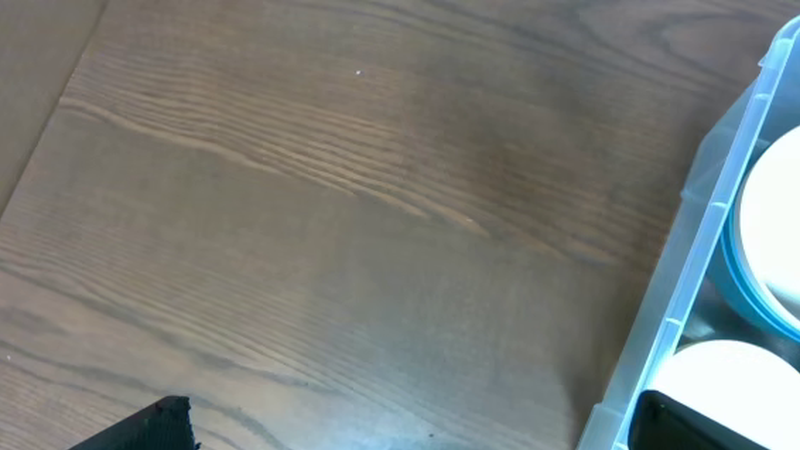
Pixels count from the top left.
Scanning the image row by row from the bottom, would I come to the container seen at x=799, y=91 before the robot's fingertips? No
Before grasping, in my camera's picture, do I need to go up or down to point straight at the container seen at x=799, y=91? Up
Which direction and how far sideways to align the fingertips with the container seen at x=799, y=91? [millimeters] Right: 313 mm
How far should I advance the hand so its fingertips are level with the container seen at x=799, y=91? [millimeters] 308 mm
